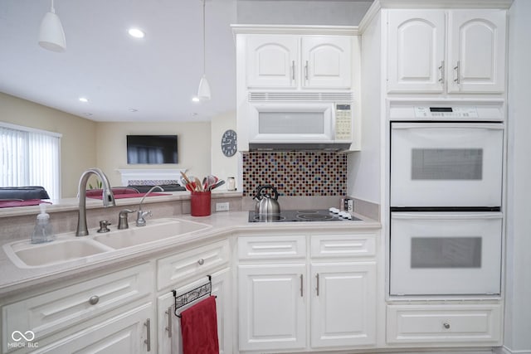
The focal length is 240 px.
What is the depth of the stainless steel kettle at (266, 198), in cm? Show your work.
Opposite edges: (268, 184), (268, 216)
True size ≈ 24.1 cm
Size in the image = 216 - 184 = 32 px
Distance from the camera = focal length · true size / size in the image = 240 · 24.1 / 32 = 180.8 cm
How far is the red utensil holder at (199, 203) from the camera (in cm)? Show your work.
Opposite edges: (200, 191), (200, 216)
True size ≈ 19.3 cm
Size in the image = 216 - 191 = 25 px
Distance from the camera = focal length · true size / size in the image = 240 · 19.3 / 25 = 185.3 cm
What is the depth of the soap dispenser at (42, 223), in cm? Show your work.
Opposite edges: (43, 202), (42, 243)
True size ≈ 19.9 cm
Size in the image = √((43 - 42)² + (243 - 202)²) = 41 px
Distance from the camera = focal length · true size / size in the image = 240 · 19.9 / 41 = 116.5 cm
